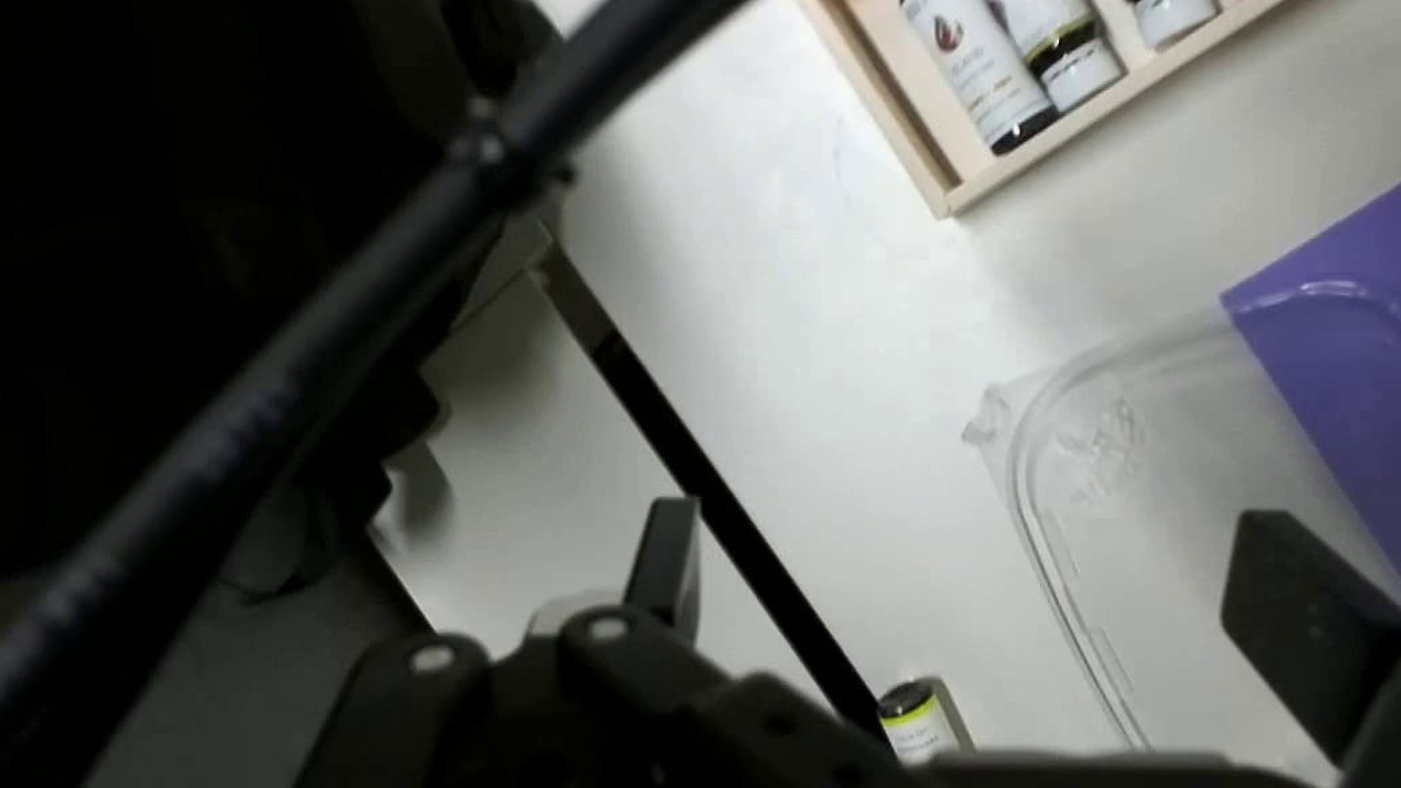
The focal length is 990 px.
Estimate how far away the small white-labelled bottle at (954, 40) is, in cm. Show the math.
Actual size ≈ 2.2 cm
Opposite edges: (931, 56), (993, 17)
Size in the image = √((993 − 931)² + (56 − 17)²) = 73 px
Depth = focal length × actual size / size in the image = 990 × 2.2 / 73 = 29.8 cm
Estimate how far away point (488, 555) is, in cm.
45.1
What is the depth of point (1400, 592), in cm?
32.9
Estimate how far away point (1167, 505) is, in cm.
34.8
